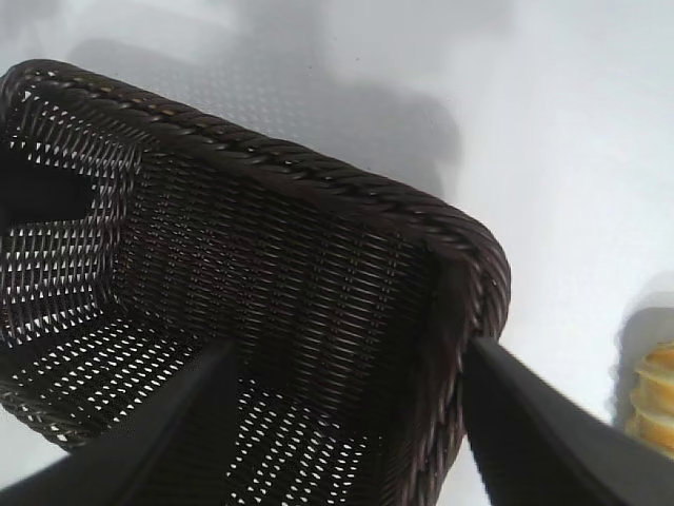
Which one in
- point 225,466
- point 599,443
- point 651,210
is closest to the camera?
point 599,443

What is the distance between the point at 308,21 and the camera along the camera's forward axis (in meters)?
0.338

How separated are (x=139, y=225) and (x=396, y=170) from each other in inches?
6.85

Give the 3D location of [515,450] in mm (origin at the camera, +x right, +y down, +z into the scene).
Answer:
(30, 36, 94)

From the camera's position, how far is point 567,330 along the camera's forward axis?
1.008 ft

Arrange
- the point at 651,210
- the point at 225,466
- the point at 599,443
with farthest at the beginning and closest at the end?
the point at 651,210
the point at 225,466
the point at 599,443

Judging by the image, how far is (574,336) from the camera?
1.005ft

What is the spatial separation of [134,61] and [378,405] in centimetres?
27.2

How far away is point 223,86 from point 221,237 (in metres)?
0.097

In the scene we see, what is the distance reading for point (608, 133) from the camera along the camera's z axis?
0.991 feet

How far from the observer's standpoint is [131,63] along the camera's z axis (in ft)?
1.188

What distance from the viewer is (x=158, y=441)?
7.8 centimetres

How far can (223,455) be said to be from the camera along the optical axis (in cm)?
10.8

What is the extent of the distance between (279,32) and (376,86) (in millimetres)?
70

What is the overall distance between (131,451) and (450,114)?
285 millimetres

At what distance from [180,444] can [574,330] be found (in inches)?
10.77

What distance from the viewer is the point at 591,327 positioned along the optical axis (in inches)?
11.98

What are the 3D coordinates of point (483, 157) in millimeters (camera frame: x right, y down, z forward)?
(84, -49, 319)

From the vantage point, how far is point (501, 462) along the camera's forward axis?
0.100 m

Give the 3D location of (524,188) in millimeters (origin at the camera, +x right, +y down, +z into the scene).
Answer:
(106, -31, 313)

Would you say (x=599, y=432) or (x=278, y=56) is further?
(x=278, y=56)

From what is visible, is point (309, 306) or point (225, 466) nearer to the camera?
point (225, 466)
